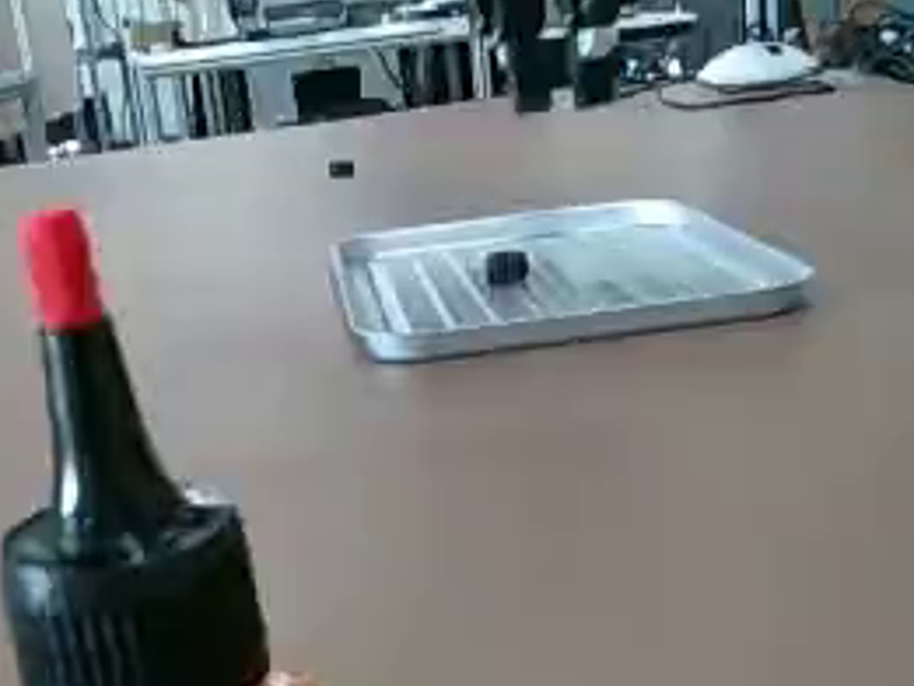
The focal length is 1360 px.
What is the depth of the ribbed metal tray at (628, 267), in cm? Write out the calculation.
Actual span: about 20.3 cm
Edges: (340, 303), (771, 248)
Span in pixels = sqrt((771 - 340)^2 + (303 - 248)^2) = 434 px
Depth = focal length * actual span / span in pixels = 1360 * 20.3 / 434 = 63.6 cm
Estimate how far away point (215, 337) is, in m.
0.66
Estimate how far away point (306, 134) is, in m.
1.59
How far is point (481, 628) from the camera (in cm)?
32.6
